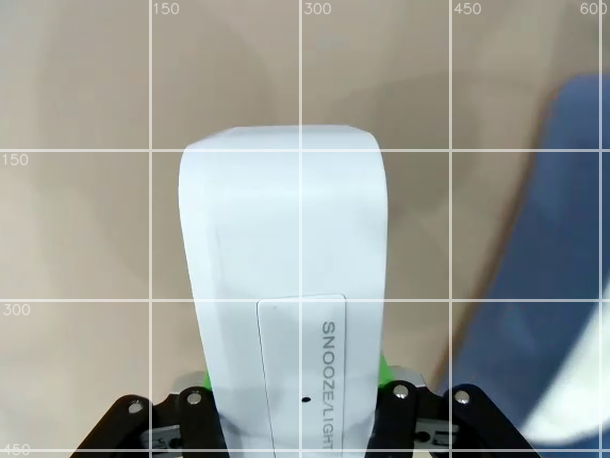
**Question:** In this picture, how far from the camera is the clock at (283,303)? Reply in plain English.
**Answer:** 9.1 centimeters.

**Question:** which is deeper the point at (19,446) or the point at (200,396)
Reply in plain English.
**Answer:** The point at (19,446) is the farther one.

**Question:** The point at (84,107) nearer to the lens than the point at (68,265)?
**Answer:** Yes

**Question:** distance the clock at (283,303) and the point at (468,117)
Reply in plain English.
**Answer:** About 15.2 centimeters.

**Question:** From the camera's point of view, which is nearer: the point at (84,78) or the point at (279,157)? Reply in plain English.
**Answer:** That would be the point at (279,157).

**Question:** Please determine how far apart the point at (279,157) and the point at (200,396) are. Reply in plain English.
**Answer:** Around 7.2 centimeters, point to point.

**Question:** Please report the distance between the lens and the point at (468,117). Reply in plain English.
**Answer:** Maybe 18.6 centimeters.

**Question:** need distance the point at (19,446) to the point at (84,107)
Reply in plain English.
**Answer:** roughly 33.5 centimeters

